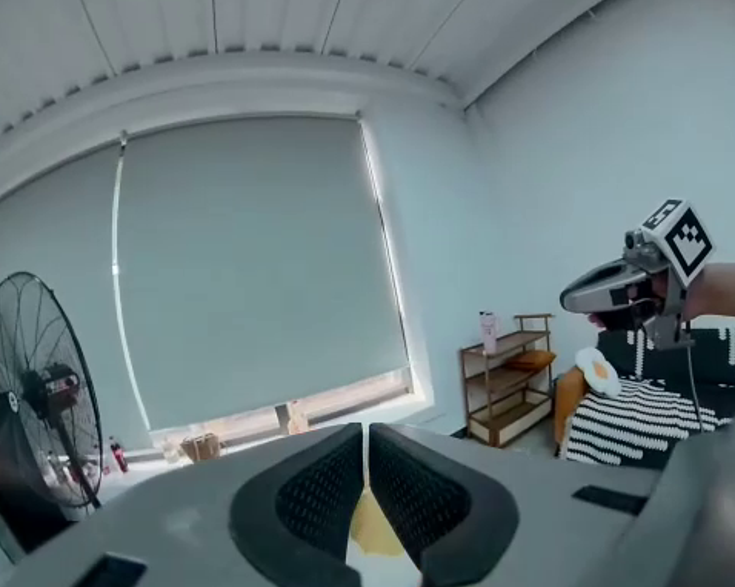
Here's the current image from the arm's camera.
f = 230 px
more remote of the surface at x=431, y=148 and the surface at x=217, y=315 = The surface at x=431, y=148
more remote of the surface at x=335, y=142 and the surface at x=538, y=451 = The surface at x=335, y=142
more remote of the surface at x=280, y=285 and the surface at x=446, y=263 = The surface at x=446, y=263
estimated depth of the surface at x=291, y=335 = 1.3 metres
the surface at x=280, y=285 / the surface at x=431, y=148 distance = 1.5 metres
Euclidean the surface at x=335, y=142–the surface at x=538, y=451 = 2.5 metres
